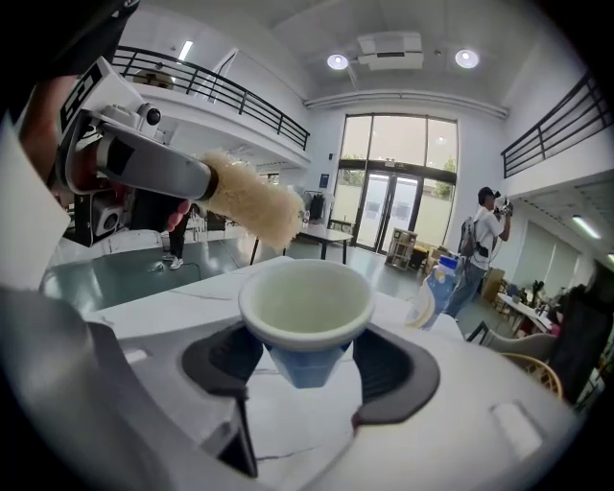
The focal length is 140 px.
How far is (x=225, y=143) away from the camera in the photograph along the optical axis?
9.708 ft

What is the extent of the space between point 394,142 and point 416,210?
6.492ft

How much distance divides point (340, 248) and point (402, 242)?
1.566 meters

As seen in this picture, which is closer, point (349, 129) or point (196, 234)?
point (196, 234)

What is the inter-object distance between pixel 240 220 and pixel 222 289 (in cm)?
35.3

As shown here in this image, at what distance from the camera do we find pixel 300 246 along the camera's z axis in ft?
11.745

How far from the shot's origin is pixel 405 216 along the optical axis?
3.419m

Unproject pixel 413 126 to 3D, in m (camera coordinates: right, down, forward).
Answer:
(2.852, -3.256, 2.764)

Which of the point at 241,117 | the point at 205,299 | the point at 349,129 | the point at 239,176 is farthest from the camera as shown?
the point at 349,129

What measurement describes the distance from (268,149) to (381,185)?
314.8 cm

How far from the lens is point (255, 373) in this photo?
0.543 ft

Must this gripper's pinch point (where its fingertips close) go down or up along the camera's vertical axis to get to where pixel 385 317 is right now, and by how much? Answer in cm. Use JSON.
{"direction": "down", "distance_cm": 14.0}

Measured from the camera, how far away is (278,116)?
10.160 feet

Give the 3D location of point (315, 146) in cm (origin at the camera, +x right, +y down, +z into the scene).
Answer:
(20.3, -312.3, 405.7)

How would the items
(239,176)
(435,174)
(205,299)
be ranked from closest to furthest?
(239,176), (205,299), (435,174)

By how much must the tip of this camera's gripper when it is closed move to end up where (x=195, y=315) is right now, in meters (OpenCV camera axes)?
(-0.234, 0.096, 0.137)

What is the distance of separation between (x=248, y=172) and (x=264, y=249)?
315.7 cm

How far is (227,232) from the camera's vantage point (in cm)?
352.2

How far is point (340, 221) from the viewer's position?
4236 mm

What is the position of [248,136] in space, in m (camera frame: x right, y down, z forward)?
(-1.326, -2.406, 2.639)

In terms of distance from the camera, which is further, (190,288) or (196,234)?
(196,234)

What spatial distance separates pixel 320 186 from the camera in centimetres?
420.2

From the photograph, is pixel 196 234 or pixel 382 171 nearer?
pixel 196 234

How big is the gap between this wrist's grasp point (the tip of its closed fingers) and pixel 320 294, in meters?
0.025

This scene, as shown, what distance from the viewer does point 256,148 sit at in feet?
10.460

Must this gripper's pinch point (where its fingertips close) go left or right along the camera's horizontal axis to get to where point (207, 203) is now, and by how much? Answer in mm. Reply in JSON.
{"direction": "left", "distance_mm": 60}

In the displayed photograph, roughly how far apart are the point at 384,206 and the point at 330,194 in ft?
5.051
